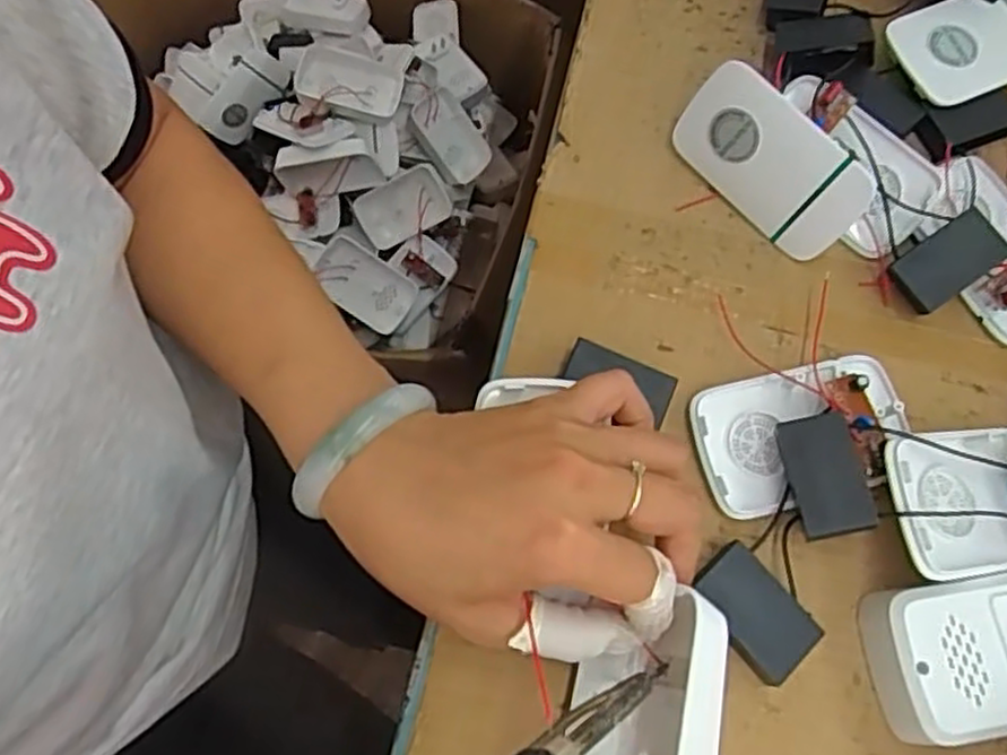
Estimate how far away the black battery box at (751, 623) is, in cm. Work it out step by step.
Edge pixels: (708, 562), (799, 665)
Real span ≈ 5.6 cm
Span in pixels = √((799 - 708)² + (665 - 562)²) = 137 px
Focal length ≈ 820 px
Depth = focal length · real span / span in pixels = 820 · 5.6 / 137 = 33.5 cm
